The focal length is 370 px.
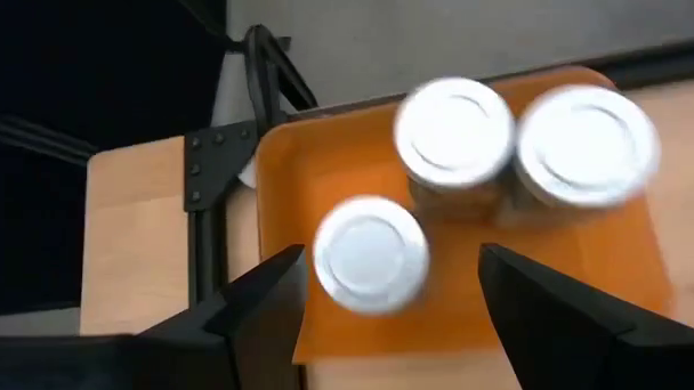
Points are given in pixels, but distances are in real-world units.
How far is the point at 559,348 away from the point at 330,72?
1.236 m

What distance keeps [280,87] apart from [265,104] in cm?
7.0

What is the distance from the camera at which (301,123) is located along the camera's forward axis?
8.14 inches

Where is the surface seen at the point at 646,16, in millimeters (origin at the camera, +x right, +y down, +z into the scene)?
(834, -497, 1007)

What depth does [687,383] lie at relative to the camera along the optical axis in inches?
1.76

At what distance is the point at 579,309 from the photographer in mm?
64

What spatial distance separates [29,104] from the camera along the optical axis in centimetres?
72.3

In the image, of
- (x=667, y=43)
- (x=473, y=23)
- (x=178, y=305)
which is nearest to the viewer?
(x=667, y=43)

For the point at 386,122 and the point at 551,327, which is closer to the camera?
the point at 551,327

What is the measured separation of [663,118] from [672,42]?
43 mm

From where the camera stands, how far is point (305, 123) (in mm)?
206

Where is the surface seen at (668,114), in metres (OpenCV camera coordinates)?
(0.197, -0.049, 0.221)

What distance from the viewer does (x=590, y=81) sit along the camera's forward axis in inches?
6.83

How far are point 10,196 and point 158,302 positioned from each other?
0.760m

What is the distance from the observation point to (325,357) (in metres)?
0.242

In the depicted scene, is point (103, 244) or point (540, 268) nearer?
point (540, 268)

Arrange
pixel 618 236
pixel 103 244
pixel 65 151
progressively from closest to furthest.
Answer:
pixel 618 236, pixel 103 244, pixel 65 151

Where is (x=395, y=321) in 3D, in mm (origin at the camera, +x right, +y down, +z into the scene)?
(31, 81, 236)

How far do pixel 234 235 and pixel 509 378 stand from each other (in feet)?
0.671

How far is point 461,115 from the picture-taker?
0.143 metres

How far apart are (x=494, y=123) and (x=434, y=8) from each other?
1.204 meters

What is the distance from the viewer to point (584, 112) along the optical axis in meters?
0.132
